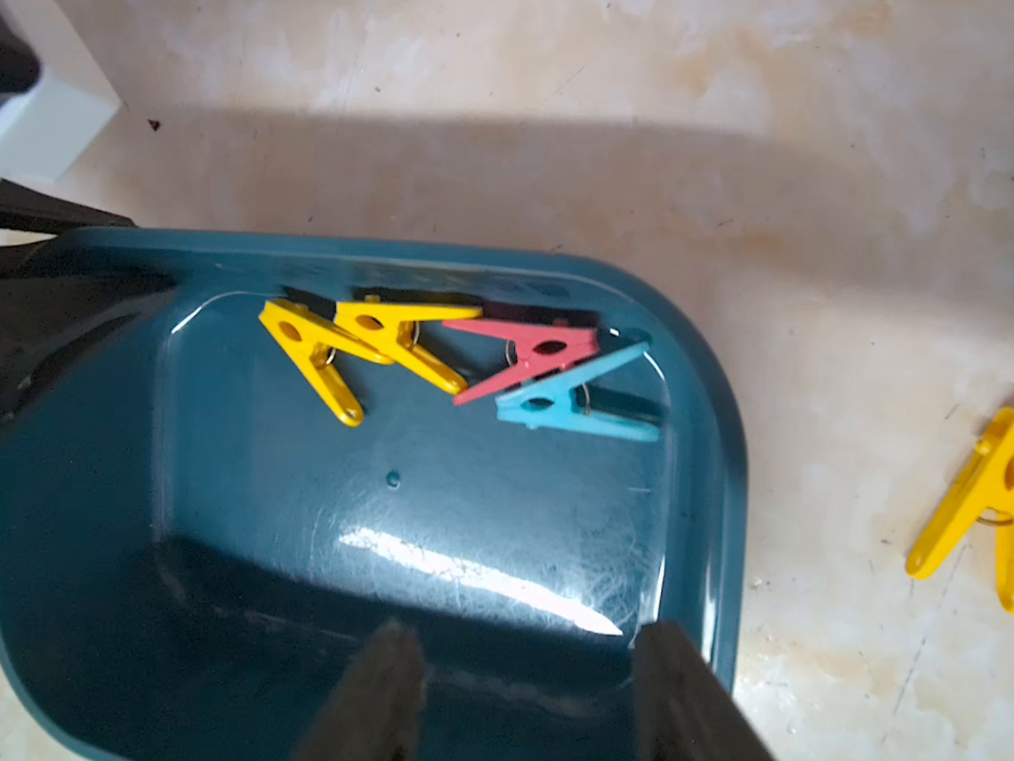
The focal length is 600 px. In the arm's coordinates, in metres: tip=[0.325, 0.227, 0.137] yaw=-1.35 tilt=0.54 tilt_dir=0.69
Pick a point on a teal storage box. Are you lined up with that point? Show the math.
Teal storage box: pixel (76, 549)
Spot straight below the gripper: (609, 491)
Gap right in the image: about -0.203 m
Gap up in the image: about -0.027 m
Image right, in the arm's axes = (cos(yaw), sin(yaw)) = (cos(-1.35), sin(-1.35)) = (0.219, -0.976)
Image up, in the arm's axes = (-sin(yaw), cos(yaw)) = (0.976, 0.219)
Move = gap right * image right + gap up * image up = -0.203 * (0.219, -0.976) + (-0.027) * (0.976, 0.219) = (-0.071, 0.192) m
Goal = tip + move = (0.325, 0.227) + (-0.071, 0.192) = (0.254, 0.419) m
Length of the move = sqrt((-0.071)^2 + 0.192^2) = 0.205 m
Lined up (within 0.02 m)? 0.205 >= 0.02, so no
